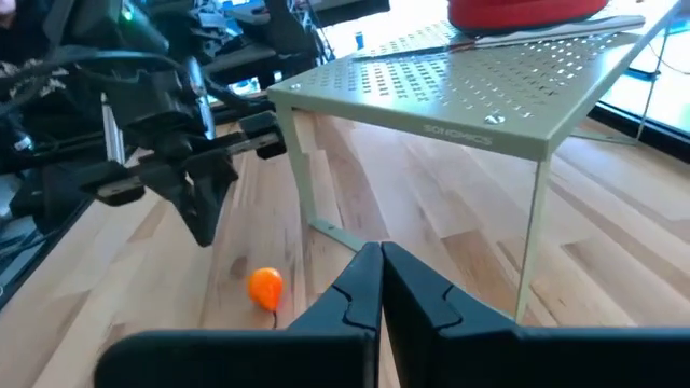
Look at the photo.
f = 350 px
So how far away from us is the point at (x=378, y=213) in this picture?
38.0 centimetres.
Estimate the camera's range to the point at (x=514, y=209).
34.9 centimetres.
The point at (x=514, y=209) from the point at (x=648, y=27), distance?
17.6 centimetres.
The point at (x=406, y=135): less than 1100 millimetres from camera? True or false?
True.
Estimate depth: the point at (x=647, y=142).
40.1 centimetres.
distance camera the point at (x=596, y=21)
27.4 centimetres.
